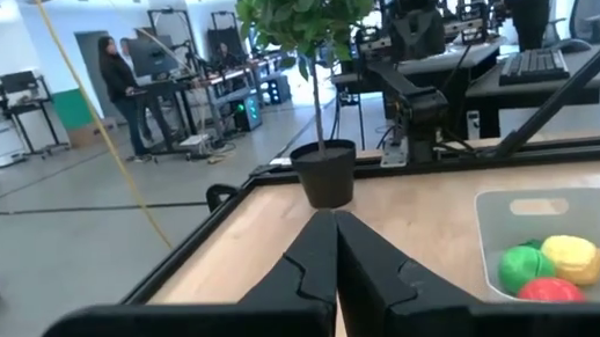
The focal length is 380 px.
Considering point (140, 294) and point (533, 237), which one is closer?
point (533, 237)

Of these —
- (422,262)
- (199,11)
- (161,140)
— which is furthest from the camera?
(199,11)

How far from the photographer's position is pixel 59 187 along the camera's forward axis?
4.519 metres

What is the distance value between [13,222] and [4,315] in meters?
1.876

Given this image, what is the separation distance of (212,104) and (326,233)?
4810 mm

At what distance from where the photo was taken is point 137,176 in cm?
427.9

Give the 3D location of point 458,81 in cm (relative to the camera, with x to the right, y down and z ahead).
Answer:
(43.4, -23.9, 102.1)

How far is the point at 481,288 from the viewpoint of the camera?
0.406 m

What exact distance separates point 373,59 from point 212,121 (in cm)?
465.4

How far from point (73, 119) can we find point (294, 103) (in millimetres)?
3472

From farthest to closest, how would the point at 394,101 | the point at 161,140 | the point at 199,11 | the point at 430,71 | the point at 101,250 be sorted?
the point at 199,11 → the point at 161,140 → the point at 101,250 → the point at 430,71 → the point at 394,101

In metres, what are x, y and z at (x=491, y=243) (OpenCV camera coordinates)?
(0.229, 0.090, 0.445)

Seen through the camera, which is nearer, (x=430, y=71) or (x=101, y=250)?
(x=430, y=71)

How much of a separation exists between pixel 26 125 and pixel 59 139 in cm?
49.2

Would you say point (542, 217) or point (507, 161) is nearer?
point (542, 217)

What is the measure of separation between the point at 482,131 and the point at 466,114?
7.0 centimetres

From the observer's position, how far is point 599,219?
39.5 centimetres

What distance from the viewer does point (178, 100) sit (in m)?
4.731

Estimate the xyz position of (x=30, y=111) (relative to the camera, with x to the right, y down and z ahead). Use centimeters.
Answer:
(-409.1, -86.3, 566.3)

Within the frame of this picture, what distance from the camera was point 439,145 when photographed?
723 millimetres

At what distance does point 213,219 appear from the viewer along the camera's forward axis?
0.686 m

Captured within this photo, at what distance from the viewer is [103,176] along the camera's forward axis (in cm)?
457.7

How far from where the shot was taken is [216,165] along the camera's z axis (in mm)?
4056
